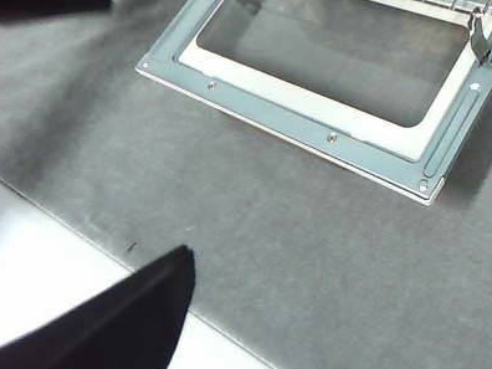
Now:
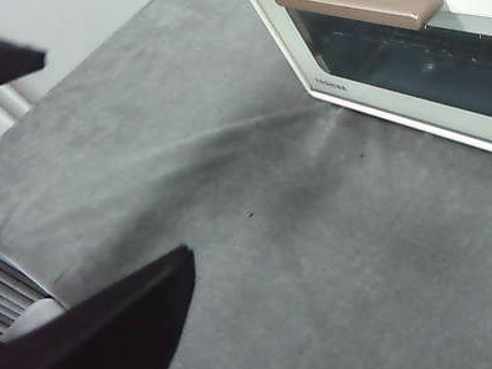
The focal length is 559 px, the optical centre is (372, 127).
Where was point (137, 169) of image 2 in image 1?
[60, 34]
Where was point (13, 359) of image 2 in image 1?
on the gripper
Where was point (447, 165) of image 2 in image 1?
[395, 12]
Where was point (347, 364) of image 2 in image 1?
[296, 213]
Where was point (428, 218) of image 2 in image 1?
[374, 67]
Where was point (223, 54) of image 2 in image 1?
out of view
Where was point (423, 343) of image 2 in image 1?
[371, 188]
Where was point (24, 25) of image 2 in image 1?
out of view
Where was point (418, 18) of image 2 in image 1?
out of view
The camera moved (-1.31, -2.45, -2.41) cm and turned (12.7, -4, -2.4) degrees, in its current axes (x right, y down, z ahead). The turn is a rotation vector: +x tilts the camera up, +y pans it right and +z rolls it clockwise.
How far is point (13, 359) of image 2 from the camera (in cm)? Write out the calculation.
Same point in image 1: it moves with the camera, so can't triangulate
Estimated depth ≈ 7.8 cm
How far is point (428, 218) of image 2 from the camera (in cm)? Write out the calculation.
Same point in image 1: (374, 67)
Lens distortion: small
Without the rotation = (374, 67) rotated by (-12.7, 4, 2.4) degrees = (413, 192)
Disparity in y = 192 - 218 = -26 px
Pixels from centre = 192 - 127 = 65 px
Depth = (focal length × move down - pixels from centre × move ahead) / disparity = (559 × (-2.45) - 65 × (-2.41)) / (-26) = (-1369.55 - (-156.65)) / (-26) = -1212.9 / (-26) = 46.7 cm
